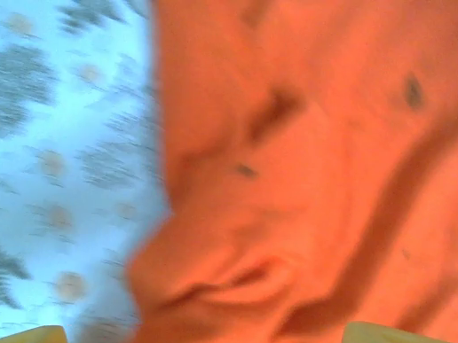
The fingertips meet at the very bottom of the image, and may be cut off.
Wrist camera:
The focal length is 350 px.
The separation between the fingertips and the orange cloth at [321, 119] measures 16.4 centimeters.
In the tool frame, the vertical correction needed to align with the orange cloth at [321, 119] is 3.2 centimeters up.
